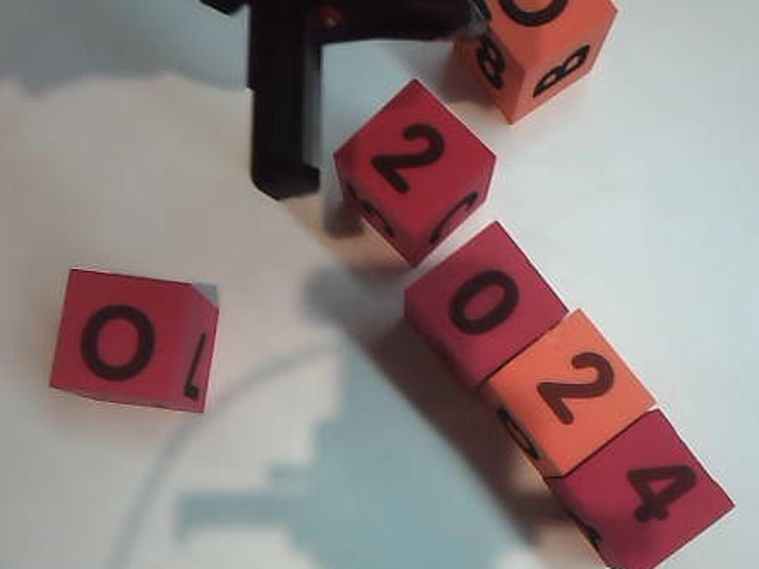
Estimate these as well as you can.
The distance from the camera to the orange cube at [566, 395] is 12.7 inches.
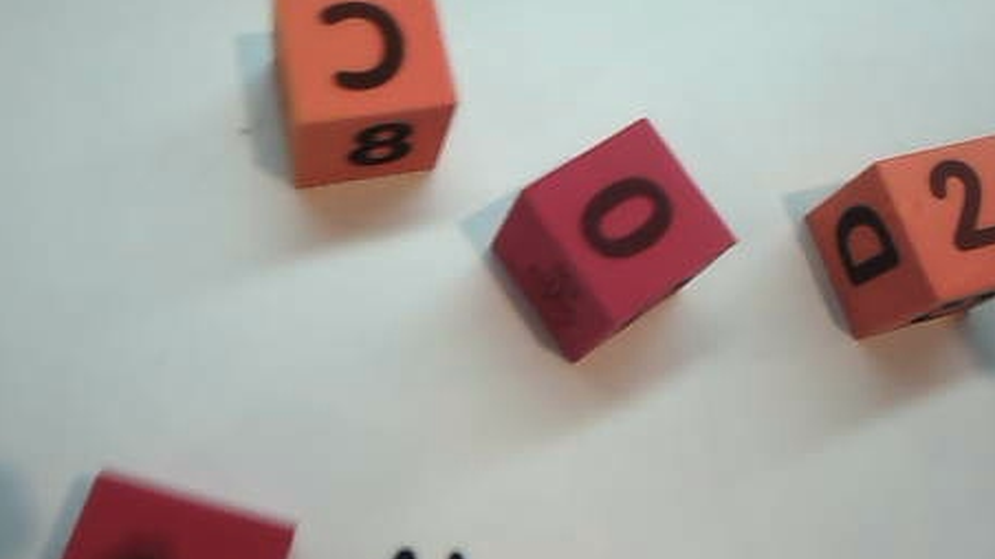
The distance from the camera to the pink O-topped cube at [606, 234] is 11.9 inches.
